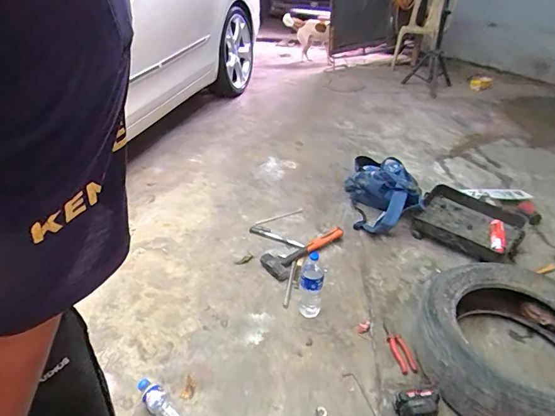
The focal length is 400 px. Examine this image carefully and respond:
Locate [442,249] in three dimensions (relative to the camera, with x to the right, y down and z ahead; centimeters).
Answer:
(71.1, 17.8, 172.9)

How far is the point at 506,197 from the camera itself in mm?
2170

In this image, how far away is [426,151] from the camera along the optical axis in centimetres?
266.9

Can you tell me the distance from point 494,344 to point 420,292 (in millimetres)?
288

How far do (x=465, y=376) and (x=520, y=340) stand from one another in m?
0.426

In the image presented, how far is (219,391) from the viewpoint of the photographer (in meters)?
1.128

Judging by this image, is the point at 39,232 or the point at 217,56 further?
the point at 217,56

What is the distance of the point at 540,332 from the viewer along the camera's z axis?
1.347 metres

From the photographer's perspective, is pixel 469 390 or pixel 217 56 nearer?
pixel 469 390

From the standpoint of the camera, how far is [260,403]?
1.097 metres

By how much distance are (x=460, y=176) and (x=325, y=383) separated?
1.652m

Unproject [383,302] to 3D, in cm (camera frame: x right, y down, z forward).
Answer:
(38.2, 34.1, 144.0)

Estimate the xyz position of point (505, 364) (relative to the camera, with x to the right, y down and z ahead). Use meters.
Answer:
(0.733, 0.505, 1.286)

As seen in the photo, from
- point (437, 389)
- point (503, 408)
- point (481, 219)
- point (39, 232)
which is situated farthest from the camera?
point (481, 219)

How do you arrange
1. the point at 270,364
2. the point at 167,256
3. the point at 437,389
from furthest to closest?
the point at 167,256 → the point at 270,364 → the point at 437,389

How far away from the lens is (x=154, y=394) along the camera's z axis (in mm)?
1069

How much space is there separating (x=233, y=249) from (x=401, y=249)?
71.0 cm

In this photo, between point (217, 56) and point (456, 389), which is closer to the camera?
point (456, 389)

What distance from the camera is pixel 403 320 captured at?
1.377m

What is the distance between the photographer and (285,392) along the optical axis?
3.665 ft

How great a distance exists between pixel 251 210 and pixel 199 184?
350 mm

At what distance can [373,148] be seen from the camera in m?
2.530

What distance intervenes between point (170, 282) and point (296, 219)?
630 mm
